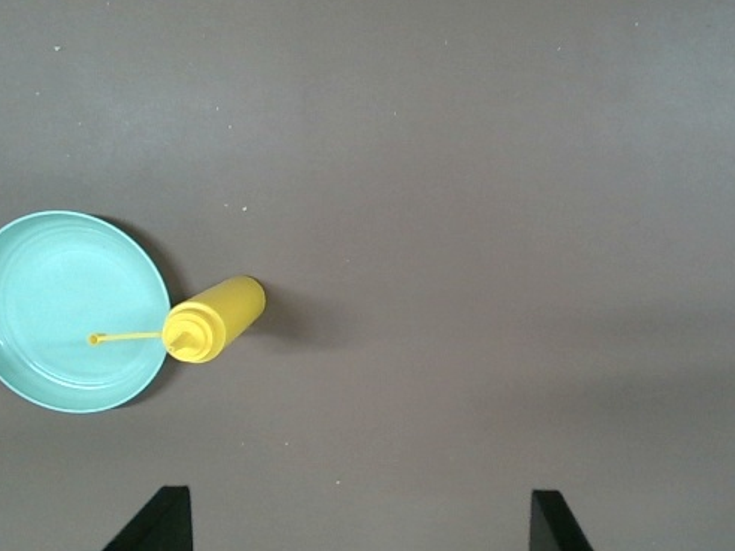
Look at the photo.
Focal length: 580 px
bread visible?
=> No
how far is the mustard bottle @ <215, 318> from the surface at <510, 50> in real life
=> ~0.352 meters
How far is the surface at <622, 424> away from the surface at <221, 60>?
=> ~0.527 meters
